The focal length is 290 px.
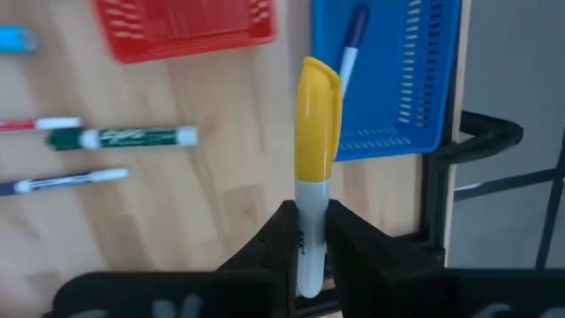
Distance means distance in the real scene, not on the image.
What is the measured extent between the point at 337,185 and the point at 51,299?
1.022 feet

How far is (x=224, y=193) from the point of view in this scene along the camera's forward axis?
0.28m

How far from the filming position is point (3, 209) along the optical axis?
245 millimetres

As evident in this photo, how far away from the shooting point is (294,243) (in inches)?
2.89

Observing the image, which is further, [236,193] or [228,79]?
[236,193]

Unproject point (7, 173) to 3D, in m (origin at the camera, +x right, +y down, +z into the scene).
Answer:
(-0.232, 0.011, 0.238)

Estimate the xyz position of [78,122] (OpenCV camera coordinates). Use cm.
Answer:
(-17.2, -3.2, 23.8)

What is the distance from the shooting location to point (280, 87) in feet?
0.88

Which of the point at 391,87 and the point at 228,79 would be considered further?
the point at 391,87

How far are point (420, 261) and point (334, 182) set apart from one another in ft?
0.81

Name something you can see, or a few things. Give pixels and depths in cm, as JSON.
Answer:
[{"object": "yellow-capped marker", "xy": [315, 140], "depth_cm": 8.5}]

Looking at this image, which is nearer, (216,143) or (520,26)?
(216,143)

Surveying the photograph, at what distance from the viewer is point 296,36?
25.4cm

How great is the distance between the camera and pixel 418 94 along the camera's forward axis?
26.3 centimetres

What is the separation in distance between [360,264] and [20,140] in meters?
0.29

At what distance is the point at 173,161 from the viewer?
0.27 metres

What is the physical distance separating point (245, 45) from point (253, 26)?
0.04m

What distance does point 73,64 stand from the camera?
0.23 m
